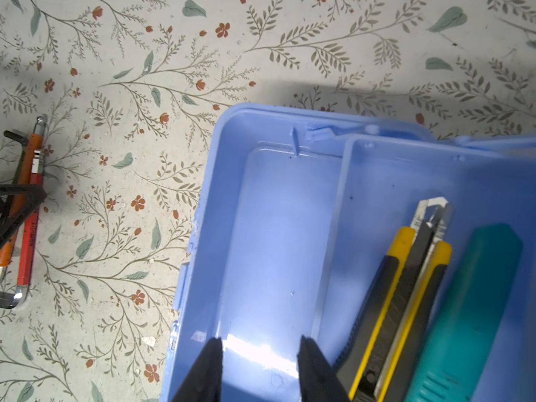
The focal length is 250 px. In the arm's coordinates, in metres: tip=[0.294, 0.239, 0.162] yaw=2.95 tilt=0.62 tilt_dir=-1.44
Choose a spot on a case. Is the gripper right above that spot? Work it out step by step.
Case: pixel (265, 221)
Going straight down, the gripper lands at: (294, 284)
Gap right in the picture ≈ -0.027 m
Gap up in the picture ≈ 0.055 m
Picture right, in the arm's axes = (cos(yaw), sin(yaw)) = (cos(2.95), sin(2.95)) = (-0.982, 0.190)
Picture up, in the arm's axes = (-sin(yaw), cos(yaw)) = (-0.190, -0.982)
Move = gap right · picture right + gap up · picture up = -0.027 · (-0.982, 0.190) + 0.055 · (-0.190, -0.982) = (0.016, -0.059) m
Goal = tip + move = (0.294, 0.239) + (0.016, -0.059) = (0.310, 0.180) m
Length of the move = √(0.016² + (-0.059)²) = 0.061 m
Lined up (within 0.02 m)? 0.061 ≥ 0.02, so no
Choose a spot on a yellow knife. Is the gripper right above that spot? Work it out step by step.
Yellow knife: pixel (398, 307)
Going straight down, the gripper lands at: (294, 284)
Gap right in the picture ≈ 0.066 m
Gap up in the picture ≈ 0.003 m
Picture right, in the arm's axes = (cos(yaw), sin(yaw)) = (cos(2.95), sin(2.95)) = (-0.982, 0.190)
Picture up, in the arm's axes = (-sin(yaw), cos(yaw)) = (-0.190, -0.982)
Move = gap right · picture right + gap up · picture up = 0.066 · (-0.982, 0.190) + 0.003 · (-0.190, -0.982) = (-0.065, 0.010) m
Goal = tip + move = (0.294, 0.239) + (-0.065, 0.010) = (0.229, 0.249) m
Length of the move = √((-0.065)² + 0.010²) = 0.066 m
Lined up (within 0.02 m)? 0.066 ≥ 0.02, so no
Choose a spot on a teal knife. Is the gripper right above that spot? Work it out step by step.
Teal knife: pixel (469, 312)
Going straight down, the gripper lands at: (294, 284)
Gap right in the picture ≈ 0.100 m
Gap up in the picture ≈ 0.002 m
Picture right, in the arm's axes = (cos(yaw), sin(yaw)) = (cos(2.95), sin(2.95)) = (-0.982, 0.190)
Picture up, in the arm's axes = (-sin(yaw), cos(yaw)) = (-0.190, -0.982)
Move = gap right · picture right + gap up · picture up = 0.100 · (-0.982, 0.190) + 0.002 · (-0.190, -0.982) = (-0.099, 0.017) m
Goal = tip + move = (0.294, 0.239) + (-0.099, 0.017) = (0.195, 0.256) m
Length of the move = √((-0.099)² + 0.017²) = 0.100 m
Lined up (within 0.02 m)? 0.100 ≥ 0.02, so no
